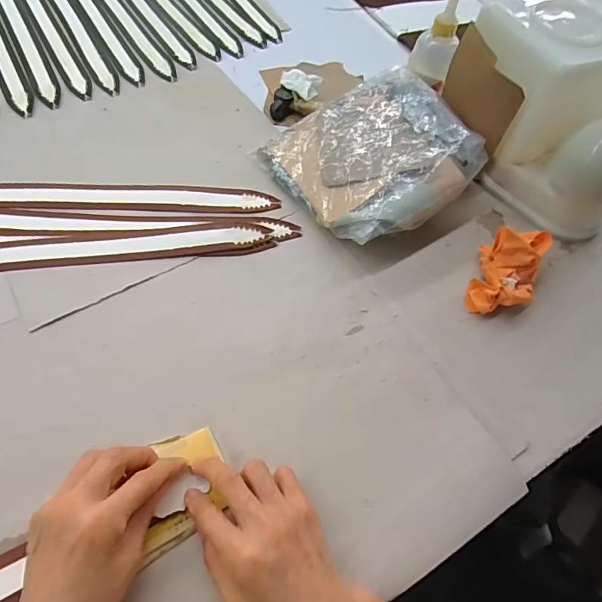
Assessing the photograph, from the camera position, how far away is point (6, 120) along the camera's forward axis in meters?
0.57

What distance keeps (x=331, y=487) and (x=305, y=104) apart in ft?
1.62

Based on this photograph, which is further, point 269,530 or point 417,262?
point 417,262

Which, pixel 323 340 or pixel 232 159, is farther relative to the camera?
pixel 232 159

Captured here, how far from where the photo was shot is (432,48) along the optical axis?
1.895 feet

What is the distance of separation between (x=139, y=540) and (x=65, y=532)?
52 millimetres

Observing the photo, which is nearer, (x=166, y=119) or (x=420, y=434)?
(x=420, y=434)

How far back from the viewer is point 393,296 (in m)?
0.46

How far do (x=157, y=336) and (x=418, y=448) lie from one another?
0.26m

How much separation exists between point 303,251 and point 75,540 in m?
0.33

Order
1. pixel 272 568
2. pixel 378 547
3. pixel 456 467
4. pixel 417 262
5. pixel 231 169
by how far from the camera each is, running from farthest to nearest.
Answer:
pixel 231 169 → pixel 417 262 → pixel 456 467 → pixel 378 547 → pixel 272 568

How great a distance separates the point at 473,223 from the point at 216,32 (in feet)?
1.74

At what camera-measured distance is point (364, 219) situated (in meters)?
0.46

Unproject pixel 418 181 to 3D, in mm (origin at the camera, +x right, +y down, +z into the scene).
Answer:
(129, -130, 474)

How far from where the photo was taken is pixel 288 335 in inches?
16.76

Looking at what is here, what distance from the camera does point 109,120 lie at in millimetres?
584

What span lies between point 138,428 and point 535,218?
501 millimetres

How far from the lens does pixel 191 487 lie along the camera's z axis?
338mm

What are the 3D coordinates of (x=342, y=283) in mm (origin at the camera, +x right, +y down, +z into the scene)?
(45, -18, 464)

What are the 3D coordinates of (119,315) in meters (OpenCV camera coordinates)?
(-0.178, 0.014, 0.427)

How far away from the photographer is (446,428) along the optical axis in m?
0.38

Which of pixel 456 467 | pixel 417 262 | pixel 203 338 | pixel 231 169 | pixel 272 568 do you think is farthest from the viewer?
pixel 231 169

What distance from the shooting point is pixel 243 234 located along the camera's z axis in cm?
47.9
